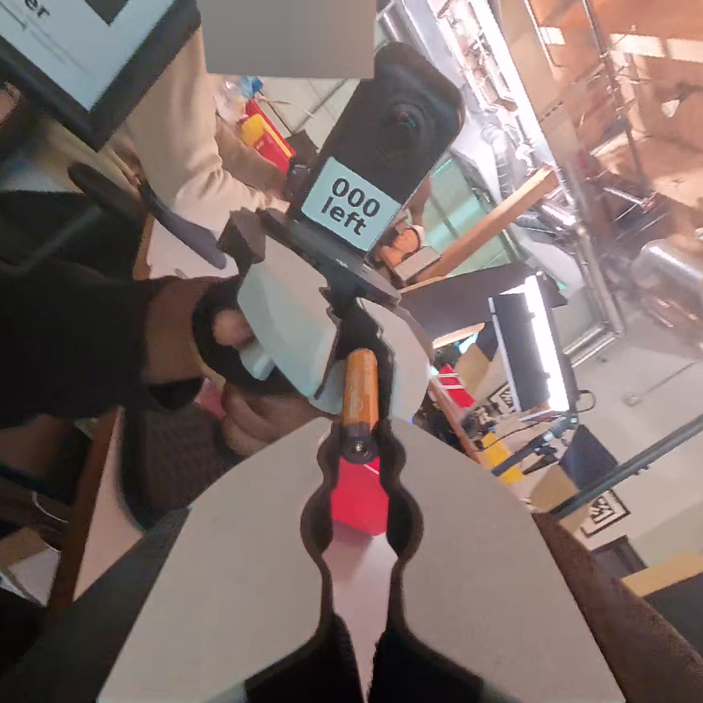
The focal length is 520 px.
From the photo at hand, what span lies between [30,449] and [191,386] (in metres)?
0.203

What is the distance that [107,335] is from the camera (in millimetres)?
298

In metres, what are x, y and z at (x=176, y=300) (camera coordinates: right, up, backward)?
(-0.093, 0.022, -0.291)

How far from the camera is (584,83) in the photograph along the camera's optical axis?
17.029ft

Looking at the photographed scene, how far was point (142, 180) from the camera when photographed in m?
1.043

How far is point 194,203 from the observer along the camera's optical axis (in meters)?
0.967

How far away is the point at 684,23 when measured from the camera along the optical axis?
370.7 centimetres

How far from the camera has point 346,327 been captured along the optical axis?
0.208m

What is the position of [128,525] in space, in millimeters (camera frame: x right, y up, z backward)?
(-164, -130, -366)

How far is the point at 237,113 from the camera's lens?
7.490 ft

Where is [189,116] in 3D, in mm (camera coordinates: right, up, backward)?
(-245, 335, -889)

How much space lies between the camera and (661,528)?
15.147 ft

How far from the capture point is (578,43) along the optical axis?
4.939 m
